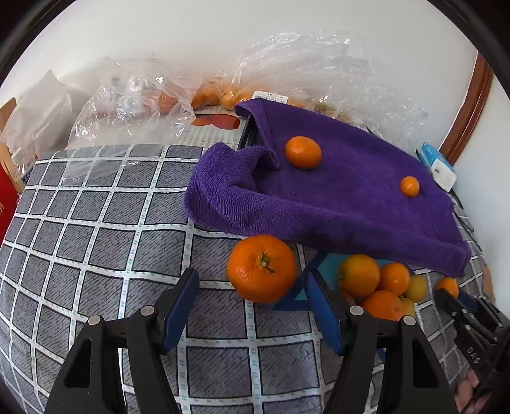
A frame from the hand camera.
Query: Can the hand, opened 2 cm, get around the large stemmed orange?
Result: No
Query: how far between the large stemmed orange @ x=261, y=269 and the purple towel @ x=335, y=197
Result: 12.7 cm
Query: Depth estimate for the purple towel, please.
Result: 18.6 cm
